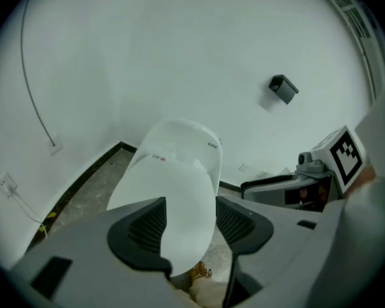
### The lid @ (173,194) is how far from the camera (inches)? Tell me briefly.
The range from the camera to the lid @ (173,194) is 12.9 inches.

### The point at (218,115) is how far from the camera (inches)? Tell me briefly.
The range from the camera to the point at (218,115) is 26.6 inches.

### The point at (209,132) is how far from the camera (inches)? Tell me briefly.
The range from the camera to the point at (209,132) is 18.2 inches.

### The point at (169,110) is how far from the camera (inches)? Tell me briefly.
The range from the camera to the point at (169,110) is 27.8 inches.

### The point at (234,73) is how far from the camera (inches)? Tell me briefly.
The range from the camera to the point at (234,73) is 19.7 inches.

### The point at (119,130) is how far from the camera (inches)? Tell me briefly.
The range from the camera to the point at (119,130) is 33.5 inches.

